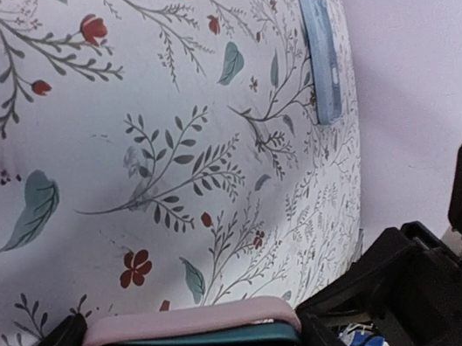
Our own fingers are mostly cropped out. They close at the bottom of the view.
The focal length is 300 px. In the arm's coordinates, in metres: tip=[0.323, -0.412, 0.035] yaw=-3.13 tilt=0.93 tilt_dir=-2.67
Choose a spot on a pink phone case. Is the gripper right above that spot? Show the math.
Pink phone case: at (121, 328)
Where the gripper would land: (191, 334)
Gap right in the picture ~ -0.023 m
Gap up in the picture ~ 0.009 m
Picture right, in the arm's axes = (cos(yaw), sin(yaw)) = (cos(-3.13), sin(-3.13)) = (-1.000, -0.012)
Picture up, in the arm's axes = (-sin(yaw), cos(yaw)) = (0.012, -1.000)
Move = gap right * picture right + gap up * picture up = -0.023 * (-1.000, -0.012) + 0.009 * (0.012, -1.000) = (0.023, -0.009) m
Target = tip + move = (0.323, -0.412) + (0.023, -0.009) = (0.346, -0.421) m
Length of the move = sqrt(0.023**2 + (-0.009)**2) = 0.025 m
Lined up (within 0.02 m)? 0.025 >= 0.02, so no
